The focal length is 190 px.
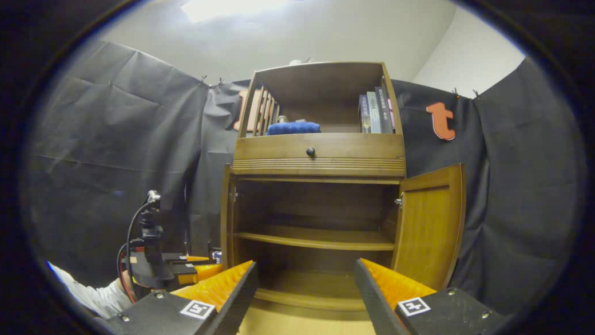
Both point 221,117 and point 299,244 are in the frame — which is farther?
point 221,117

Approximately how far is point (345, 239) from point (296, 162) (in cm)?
34.4

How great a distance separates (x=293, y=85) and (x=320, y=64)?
0.710 feet

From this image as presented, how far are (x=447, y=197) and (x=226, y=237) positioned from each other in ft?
2.034

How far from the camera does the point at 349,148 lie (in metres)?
0.533

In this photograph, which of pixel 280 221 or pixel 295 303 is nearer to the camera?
pixel 295 303

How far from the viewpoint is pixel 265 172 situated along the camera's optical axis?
22.50 inches

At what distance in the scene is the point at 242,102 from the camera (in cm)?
110.6

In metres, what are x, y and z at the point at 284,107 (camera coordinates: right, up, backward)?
(-0.086, 0.431, -1.101)

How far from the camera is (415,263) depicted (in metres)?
0.279

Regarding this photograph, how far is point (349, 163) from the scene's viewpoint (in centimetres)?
51.9

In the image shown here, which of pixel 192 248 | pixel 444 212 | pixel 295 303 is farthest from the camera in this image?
pixel 192 248

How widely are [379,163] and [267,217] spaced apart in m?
0.614

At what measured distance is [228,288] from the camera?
9.0 centimetres

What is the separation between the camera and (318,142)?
562mm

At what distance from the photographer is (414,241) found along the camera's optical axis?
1.036 ft

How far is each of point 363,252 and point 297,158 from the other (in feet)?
2.005

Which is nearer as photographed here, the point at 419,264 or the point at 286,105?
the point at 419,264

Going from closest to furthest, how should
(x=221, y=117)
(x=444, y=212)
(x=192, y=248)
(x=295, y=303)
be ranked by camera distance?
(x=444, y=212) → (x=295, y=303) → (x=192, y=248) → (x=221, y=117)

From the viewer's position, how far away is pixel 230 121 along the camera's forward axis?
1.076 m

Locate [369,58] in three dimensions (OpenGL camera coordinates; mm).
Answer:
(1003, 1853, -2098)

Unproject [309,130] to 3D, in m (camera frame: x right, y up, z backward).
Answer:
(0.041, 0.144, -0.613)

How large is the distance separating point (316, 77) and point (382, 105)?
36.9cm
